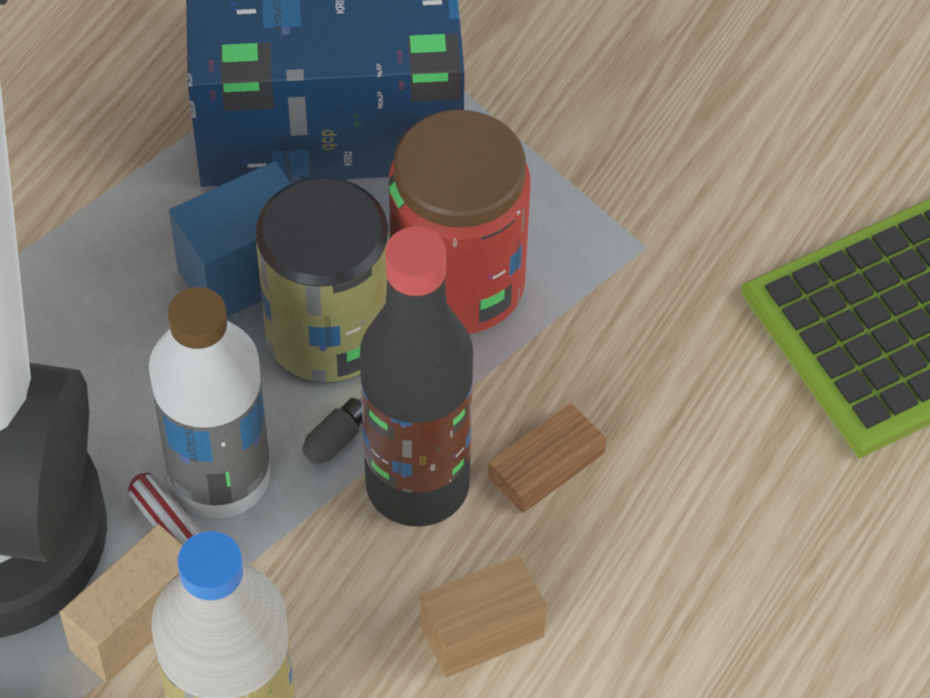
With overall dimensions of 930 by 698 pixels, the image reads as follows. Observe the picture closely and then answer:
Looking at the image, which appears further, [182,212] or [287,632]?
[182,212]

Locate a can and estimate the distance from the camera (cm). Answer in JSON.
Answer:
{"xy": [321, 275], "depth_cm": 141.4}

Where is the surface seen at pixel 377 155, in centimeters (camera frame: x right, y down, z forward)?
(-5.3, -11.8, 156.6)

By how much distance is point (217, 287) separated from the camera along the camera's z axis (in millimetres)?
1499

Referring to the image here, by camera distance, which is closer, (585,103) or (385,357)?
(385,357)

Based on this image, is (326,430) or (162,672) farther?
(326,430)

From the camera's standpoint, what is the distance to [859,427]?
1478mm

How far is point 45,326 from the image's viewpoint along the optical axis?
1.525 metres

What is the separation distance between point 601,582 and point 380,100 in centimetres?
31.6

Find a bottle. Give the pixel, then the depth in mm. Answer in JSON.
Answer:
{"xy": [221, 627], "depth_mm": 1225}

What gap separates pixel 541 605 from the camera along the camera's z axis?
138.7 centimetres

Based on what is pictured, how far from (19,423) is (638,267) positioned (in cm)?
41.6

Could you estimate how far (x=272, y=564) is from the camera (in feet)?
4.732

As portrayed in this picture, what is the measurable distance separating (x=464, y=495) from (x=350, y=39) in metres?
0.279

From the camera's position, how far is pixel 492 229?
1.438m

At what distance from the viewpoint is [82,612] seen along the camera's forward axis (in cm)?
137.1

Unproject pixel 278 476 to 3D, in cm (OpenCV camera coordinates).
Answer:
(-10.7, 7.3, 147.2)

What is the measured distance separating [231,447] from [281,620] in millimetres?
165

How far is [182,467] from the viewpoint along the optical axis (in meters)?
1.417
